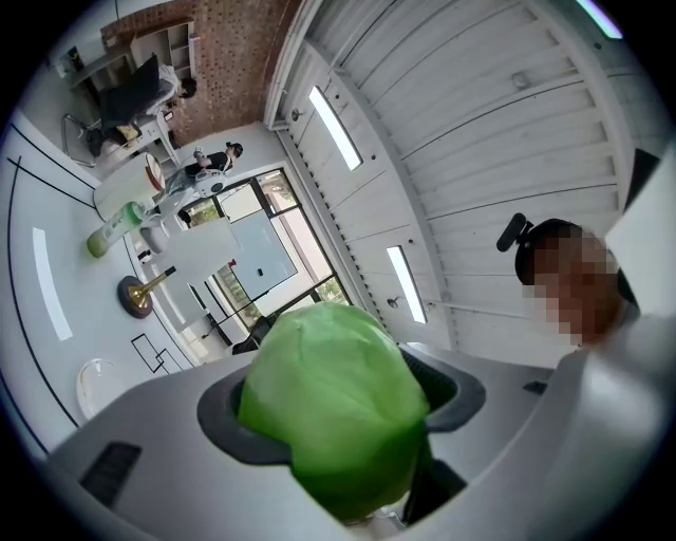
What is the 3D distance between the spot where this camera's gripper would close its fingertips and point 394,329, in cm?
395.4

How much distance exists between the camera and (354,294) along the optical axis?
3630 millimetres

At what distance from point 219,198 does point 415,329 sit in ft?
15.247

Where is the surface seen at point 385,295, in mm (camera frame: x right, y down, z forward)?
(911, 498, 3169)

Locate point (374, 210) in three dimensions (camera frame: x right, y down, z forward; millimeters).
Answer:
(495, -876, 2210)

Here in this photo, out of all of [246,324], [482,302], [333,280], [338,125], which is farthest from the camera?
[333,280]

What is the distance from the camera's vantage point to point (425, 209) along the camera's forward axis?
5.261 ft

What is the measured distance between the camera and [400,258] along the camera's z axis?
180.2 centimetres

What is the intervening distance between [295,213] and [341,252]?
4.227 ft

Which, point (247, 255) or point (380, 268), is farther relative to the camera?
point (380, 268)

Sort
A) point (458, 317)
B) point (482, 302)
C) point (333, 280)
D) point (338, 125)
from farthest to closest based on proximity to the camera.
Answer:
point (333, 280)
point (458, 317)
point (482, 302)
point (338, 125)

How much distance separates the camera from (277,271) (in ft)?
7.984

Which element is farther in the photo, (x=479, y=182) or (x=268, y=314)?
(x=268, y=314)

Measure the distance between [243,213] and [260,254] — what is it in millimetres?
1223

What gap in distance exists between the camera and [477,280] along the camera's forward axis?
1.485 metres

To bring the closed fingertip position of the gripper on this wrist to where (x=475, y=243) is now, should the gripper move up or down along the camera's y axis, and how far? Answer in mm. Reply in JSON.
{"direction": "up", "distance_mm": 334}

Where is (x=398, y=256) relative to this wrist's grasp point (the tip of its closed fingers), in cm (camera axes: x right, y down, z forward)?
(67.8, -22.7, 169.9)

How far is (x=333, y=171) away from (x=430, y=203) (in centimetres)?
167.3

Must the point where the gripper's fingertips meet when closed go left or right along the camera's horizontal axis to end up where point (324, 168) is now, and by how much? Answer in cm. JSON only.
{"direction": "left", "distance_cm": 27.9}

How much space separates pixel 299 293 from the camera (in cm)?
331.7

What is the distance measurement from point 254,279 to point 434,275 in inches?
97.93

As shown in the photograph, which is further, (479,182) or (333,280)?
(333,280)

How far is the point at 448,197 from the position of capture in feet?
4.363

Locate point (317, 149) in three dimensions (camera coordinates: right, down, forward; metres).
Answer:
(-0.397, -2.109, 2.364)

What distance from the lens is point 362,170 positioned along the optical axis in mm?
1954

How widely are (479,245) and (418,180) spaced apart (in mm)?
927

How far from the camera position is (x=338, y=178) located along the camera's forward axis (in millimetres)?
2383
